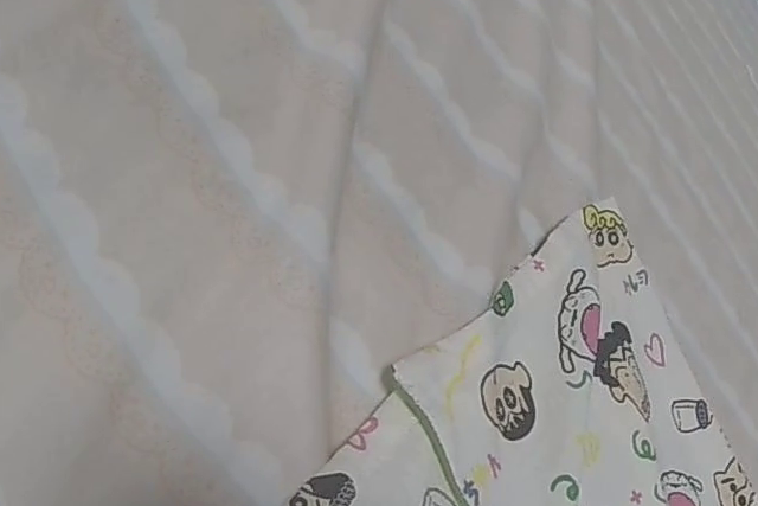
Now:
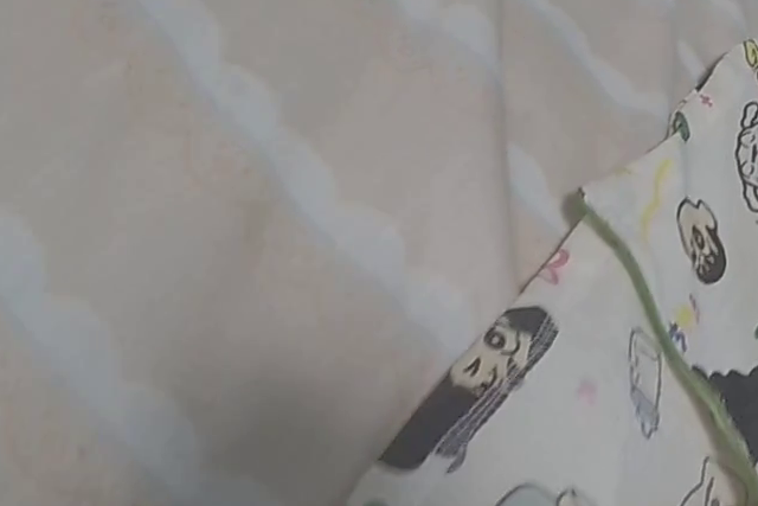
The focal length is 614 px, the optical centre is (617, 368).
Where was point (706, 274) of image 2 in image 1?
[513, 431]
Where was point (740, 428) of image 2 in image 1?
out of view
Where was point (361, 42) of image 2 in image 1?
[214, 236]
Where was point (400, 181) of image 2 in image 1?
[234, 366]
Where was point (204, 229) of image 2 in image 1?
[73, 404]
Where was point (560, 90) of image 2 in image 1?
[390, 272]
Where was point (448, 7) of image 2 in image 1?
[292, 202]
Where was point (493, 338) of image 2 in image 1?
[296, 502]
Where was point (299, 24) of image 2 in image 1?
[162, 219]
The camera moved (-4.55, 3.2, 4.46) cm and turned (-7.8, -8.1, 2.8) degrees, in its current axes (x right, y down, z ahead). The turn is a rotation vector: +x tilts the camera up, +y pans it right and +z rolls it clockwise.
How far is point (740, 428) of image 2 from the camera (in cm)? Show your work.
Same point in image 1: out of view, so can't triangulate
Depth by eye ~ 23.4 cm
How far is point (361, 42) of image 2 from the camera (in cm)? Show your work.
Same point in image 1: (214, 236)
Lens distortion: too large to triangulate
Depth by eye ~ 17.4 cm
